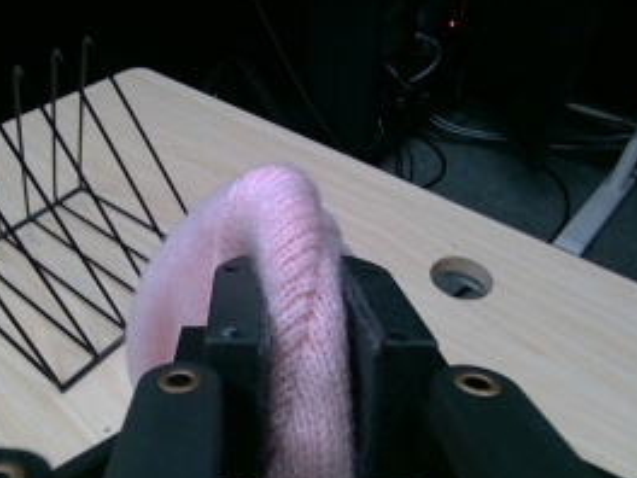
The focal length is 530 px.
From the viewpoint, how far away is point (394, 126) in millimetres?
1714

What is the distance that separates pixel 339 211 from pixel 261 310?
431 millimetres

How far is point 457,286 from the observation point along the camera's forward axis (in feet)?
1.485

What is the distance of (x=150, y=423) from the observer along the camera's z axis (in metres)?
0.058

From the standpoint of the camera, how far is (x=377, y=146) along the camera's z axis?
1.682 meters

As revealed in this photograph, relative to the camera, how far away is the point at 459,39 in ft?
5.904

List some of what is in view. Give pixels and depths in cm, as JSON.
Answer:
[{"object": "pink knit", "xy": [302, 331], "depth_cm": 8.5}]

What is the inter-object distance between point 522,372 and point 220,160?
0.358 meters

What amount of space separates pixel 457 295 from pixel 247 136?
0.989 feet

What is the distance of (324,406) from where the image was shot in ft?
0.263

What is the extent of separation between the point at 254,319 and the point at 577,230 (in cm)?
160.2

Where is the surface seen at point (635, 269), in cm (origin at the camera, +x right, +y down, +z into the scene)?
(81.0, 8.0, 147.3)

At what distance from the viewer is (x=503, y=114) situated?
5.619 feet

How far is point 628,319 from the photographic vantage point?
0.425 m

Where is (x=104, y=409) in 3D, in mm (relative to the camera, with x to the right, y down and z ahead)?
(-146, 117, 340)

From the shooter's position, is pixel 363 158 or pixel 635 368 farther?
pixel 363 158

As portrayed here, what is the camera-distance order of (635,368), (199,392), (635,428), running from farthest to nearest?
(635,368) > (635,428) > (199,392)

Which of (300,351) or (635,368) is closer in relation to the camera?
(300,351)
